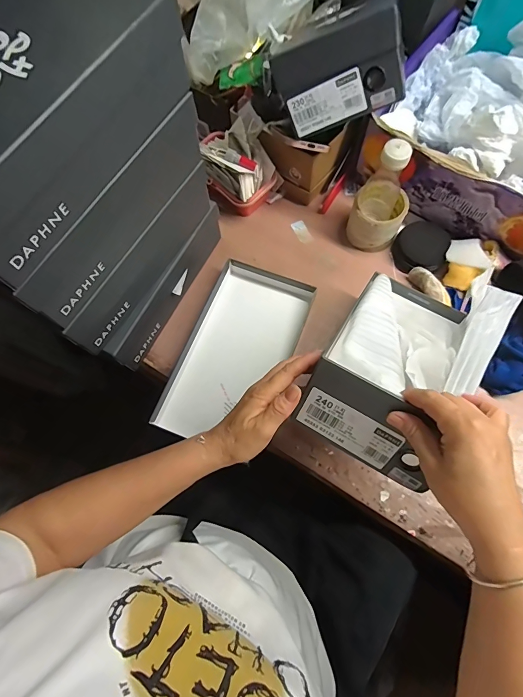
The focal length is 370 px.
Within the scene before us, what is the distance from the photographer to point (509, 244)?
0.605 m

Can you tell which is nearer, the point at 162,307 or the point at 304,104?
the point at 304,104

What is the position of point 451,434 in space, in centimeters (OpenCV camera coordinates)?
(14.8, 6.7, 28.9)

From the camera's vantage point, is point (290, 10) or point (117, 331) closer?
point (117, 331)

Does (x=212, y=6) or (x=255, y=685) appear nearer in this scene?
(x=255, y=685)

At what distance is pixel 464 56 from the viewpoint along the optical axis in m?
0.662

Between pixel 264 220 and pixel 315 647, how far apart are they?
0.649 m

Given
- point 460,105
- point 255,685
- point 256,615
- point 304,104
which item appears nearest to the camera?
point 255,685

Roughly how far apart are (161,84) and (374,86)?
28.0 centimetres

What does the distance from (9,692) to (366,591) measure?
1.453 ft

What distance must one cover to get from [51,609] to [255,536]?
1.045 feet

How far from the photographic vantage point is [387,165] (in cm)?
53.2

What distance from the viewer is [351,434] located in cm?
37.6

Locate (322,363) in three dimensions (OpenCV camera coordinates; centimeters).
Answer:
(5.9, 1.5, 36.0)

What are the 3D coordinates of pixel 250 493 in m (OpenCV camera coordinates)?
(-0.015, 0.206, 0.528)

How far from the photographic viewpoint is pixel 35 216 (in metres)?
0.321

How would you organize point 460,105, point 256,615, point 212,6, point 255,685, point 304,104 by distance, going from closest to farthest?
point 255,685
point 256,615
point 304,104
point 460,105
point 212,6

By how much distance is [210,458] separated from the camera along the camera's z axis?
0.382 m

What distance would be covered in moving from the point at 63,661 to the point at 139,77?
1.513ft

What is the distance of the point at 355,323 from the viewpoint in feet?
1.445

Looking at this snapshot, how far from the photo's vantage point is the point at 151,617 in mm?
260

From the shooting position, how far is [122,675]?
0.223 m

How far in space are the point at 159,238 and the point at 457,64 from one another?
2.054ft
